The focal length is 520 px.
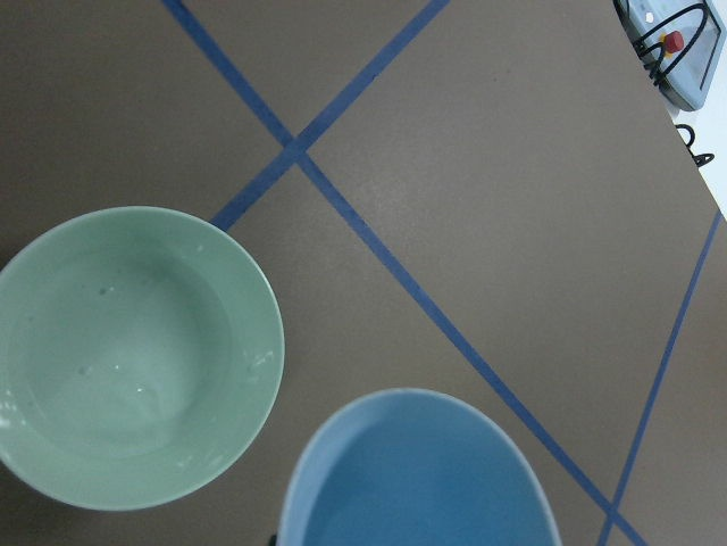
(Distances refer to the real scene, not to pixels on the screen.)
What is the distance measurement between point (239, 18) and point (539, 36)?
27.9 centimetres

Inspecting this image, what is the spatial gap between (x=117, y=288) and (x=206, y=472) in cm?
9.4

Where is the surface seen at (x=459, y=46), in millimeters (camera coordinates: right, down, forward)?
(73, -171, 399)

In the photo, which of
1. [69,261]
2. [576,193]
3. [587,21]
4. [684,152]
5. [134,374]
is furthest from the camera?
[684,152]

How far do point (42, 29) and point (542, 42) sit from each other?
1.260ft

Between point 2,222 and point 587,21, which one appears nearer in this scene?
point 2,222

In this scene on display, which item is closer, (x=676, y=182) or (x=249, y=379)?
(x=249, y=379)

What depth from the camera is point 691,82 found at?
77.8 centimetres

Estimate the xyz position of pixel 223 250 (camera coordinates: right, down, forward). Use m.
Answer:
(-0.065, -0.009, 0.241)

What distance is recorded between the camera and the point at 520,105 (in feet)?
1.420

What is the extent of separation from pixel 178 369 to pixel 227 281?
0.050 m

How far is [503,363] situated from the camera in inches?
15.30

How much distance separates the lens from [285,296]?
0.299 m

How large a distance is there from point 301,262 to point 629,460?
35.6cm

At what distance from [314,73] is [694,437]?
50.7 centimetres

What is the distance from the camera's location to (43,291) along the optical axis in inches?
8.77

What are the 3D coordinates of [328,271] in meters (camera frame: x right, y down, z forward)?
(-0.021, 0.000, 0.316)

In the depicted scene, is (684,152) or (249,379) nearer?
(249,379)

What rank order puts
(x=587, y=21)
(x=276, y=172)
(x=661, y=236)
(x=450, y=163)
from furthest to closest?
(x=661, y=236) > (x=587, y=21) > (x=450, y=163) > (x=276, y=172)

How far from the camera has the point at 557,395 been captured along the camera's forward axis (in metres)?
0.418

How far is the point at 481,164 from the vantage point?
39.9cm

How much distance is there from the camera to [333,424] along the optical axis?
180 millimetres

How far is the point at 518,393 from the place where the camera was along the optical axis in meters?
0.393
